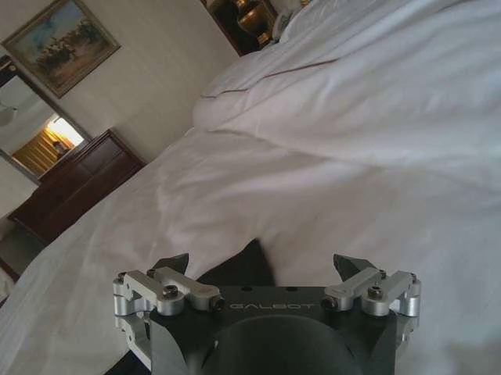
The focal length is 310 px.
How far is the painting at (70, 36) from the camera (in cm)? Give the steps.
Physical span ~ 81.1 cm
Opposite edges: (29, 71), (94, 16)
Apparent span = sqrt((94 - 29)**2 + (71 - 16)**2) = 85 px
Distance = focal length * physical span / apparent span = 310 * 81.1 / 85 = 295.8 cm
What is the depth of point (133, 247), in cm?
65.6
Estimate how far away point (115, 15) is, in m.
3.002
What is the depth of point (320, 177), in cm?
40.7
